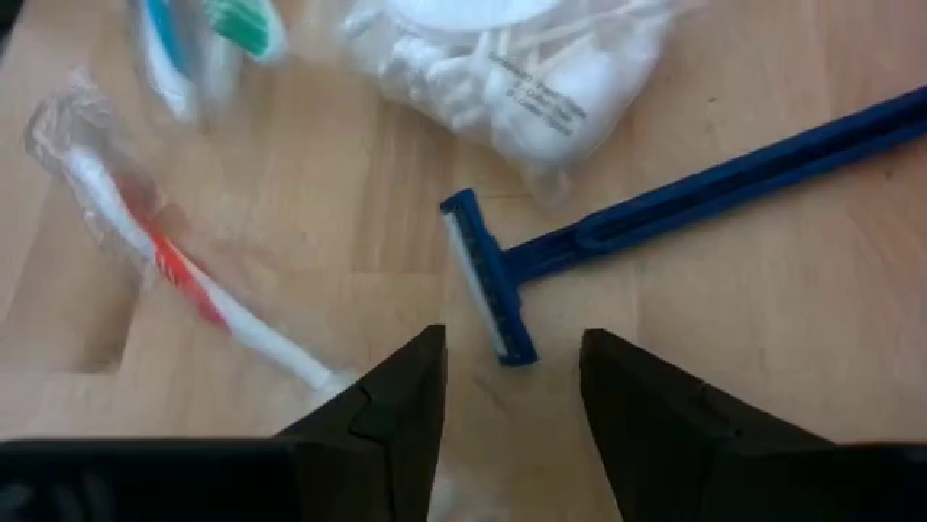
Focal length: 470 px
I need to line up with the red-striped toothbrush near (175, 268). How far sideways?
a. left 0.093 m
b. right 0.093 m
a.
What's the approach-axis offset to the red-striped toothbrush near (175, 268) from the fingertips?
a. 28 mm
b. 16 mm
a.
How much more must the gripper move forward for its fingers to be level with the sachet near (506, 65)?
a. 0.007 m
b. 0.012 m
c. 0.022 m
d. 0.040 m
c.
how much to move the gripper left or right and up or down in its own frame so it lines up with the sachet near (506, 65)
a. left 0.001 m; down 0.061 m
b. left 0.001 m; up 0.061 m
b.
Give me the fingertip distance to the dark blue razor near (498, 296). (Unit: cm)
1.2 cm
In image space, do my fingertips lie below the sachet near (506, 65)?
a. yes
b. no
a.
